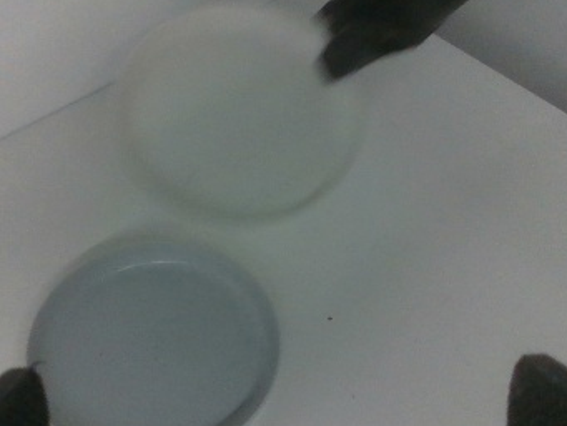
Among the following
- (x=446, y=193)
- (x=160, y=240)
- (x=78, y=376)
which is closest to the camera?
(x=78, y=376)

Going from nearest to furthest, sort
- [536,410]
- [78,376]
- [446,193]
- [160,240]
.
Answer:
[536,410] → [78,376] → [160,240] → [446,193]

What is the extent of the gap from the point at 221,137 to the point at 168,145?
0.152ft

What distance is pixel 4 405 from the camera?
0.10m

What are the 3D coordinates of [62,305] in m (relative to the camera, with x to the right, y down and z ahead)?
(-0.180, 0.075, 0.606)

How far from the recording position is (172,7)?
0.78 metres

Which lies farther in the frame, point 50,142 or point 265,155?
point 50,142

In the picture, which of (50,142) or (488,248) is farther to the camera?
(50,142)

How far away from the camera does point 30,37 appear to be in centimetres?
67.3

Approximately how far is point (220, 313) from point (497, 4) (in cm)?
56.2

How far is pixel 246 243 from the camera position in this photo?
0.66m

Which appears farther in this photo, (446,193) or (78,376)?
(446,193)

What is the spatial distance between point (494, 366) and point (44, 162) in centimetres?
44.8

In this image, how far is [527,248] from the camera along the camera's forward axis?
673 mm

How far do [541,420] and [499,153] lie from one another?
667 mm

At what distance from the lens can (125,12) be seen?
740 mm

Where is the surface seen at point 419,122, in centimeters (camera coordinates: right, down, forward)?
(13.7, -9.1, 76.6)

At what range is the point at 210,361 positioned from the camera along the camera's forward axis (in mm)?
587

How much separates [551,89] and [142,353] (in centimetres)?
62.3

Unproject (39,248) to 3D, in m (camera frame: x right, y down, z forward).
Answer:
(-0.215, 0.031, 0.653)

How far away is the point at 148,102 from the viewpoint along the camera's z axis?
2.120 feet

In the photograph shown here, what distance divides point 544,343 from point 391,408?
14.2 centimetres

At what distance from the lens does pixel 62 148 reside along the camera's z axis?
73.3cm
